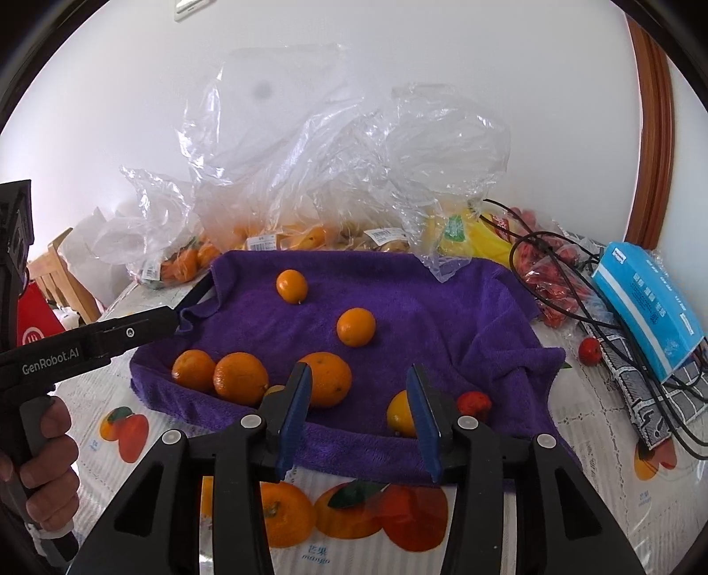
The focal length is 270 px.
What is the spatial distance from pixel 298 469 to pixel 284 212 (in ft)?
0.860

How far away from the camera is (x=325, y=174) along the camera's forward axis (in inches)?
9.99

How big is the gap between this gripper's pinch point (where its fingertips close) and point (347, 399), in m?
0.073

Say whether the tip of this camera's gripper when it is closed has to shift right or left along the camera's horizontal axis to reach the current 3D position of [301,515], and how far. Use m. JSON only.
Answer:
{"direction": "left", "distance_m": 0.031}

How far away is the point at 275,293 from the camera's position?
1.009ft

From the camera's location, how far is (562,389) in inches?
6.79

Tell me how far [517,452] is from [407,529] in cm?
10.6

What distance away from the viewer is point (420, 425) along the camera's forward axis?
86 mm

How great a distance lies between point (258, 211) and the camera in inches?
11.78

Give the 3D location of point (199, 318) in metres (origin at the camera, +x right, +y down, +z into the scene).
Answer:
(-0.180, 0.020, 0.269)

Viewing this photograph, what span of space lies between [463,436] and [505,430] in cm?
9.8

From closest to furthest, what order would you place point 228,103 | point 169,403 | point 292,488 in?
point 292,488, point 169,403, point 228,103

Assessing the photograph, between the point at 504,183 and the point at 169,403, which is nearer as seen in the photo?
the point at 169,403

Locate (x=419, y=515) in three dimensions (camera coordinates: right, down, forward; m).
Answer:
(0.036, 0.130, 0.124)

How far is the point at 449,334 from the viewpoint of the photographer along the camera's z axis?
231 millimetres

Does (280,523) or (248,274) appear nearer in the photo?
(280,523)

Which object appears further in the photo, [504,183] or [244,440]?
[504,183]

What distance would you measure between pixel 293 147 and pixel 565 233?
14.46 inches

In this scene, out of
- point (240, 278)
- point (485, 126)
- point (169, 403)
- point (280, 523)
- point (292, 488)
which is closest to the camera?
point (280, 523)

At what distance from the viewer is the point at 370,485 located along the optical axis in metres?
0.144

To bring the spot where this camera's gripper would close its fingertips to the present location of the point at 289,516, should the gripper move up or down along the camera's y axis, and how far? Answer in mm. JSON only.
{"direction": "down", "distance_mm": 74}

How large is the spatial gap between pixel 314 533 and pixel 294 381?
112mm

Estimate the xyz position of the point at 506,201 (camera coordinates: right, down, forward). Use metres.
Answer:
(0.230, -0.155, 0.362)

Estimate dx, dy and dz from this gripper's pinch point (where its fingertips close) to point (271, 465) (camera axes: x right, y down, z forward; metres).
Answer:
(-0.025, 0.009, -0.067)

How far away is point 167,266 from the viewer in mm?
331

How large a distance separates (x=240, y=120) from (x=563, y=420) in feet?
1.344

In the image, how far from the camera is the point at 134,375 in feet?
0.585
